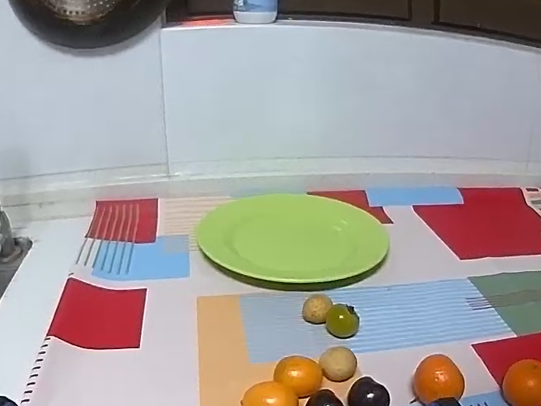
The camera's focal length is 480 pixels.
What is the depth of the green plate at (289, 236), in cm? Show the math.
Actual size ≈ 21.8 cm
Opposite edges: (196, 239), (388, 239)
Apparent size = 388 - 196 = 192 px
Depth = focal length * actual size / apparent size = 480 * 21.8 / 192 = 54.5 cm
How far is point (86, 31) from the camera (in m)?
0.517
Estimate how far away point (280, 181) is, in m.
0.648
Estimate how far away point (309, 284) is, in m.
0.475
